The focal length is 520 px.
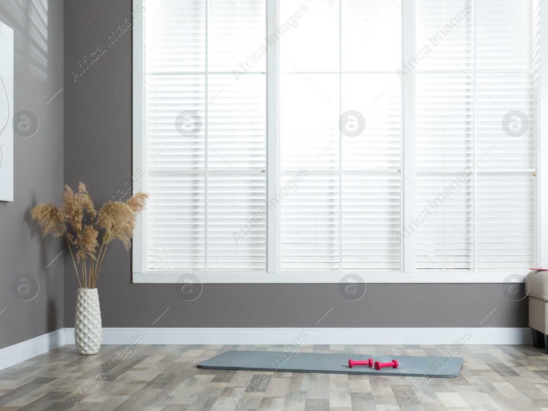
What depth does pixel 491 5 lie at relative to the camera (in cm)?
433

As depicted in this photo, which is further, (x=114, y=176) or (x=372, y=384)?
(x=114, y=176)

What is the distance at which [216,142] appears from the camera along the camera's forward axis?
4.36 m

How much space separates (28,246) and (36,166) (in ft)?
2.00

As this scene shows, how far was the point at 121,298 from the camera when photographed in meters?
4.27

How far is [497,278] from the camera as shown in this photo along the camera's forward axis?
4.20 metres

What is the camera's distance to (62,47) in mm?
4309

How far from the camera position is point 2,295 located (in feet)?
11.2

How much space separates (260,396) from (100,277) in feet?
6.87

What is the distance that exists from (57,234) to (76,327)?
71cm

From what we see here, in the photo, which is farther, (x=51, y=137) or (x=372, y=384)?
(x=51, y=137)

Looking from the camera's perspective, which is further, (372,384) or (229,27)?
(229,27)

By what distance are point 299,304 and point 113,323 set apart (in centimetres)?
153

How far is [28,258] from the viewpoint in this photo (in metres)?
3.73

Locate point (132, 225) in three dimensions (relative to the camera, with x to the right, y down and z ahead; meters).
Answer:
(-1.08, 0.15, 3.96)

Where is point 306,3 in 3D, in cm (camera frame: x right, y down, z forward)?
(27, -170, 436)

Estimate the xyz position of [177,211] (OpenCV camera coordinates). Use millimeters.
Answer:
(-811, 53, 4358)

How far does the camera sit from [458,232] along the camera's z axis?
4299 mm

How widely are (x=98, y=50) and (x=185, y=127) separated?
0.97 metres

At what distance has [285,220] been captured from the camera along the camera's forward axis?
4.32 m

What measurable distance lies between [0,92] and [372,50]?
112 inches
